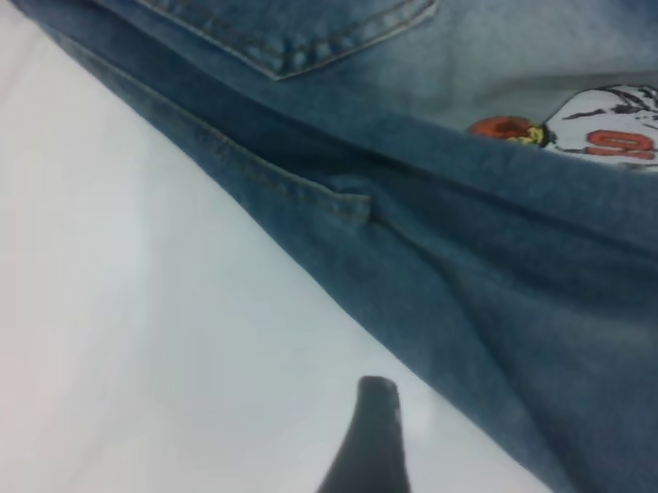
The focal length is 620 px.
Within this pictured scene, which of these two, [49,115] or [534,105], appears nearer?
[534,105]

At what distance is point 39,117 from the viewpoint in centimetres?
31.1

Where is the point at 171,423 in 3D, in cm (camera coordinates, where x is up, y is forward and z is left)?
(-7.2, 26.4, 6.4)

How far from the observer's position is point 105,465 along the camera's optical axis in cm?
27.8

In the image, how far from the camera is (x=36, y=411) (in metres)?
0.290

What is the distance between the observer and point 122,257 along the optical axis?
284mm

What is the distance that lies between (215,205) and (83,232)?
6.8 centimetres

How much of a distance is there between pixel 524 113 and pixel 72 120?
20.8cm

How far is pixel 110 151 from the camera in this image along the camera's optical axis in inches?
11.53

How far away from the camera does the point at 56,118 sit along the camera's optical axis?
12.12 inches

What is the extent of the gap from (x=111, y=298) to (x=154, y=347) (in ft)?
0.105

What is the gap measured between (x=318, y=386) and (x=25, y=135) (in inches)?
7.63

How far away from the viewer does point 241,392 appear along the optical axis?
0.257 m

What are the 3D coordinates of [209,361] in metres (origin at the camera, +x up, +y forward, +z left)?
(-0.046, 0.264, 0.048)

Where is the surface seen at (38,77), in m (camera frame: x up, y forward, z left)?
(0.088, 0.317, 0.143)

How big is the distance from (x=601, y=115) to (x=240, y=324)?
0.161 metres

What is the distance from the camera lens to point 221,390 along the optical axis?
260mm

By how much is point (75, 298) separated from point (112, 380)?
0.043 m

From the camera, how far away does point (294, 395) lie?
0.251 meters

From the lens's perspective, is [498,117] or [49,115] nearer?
[498,117]
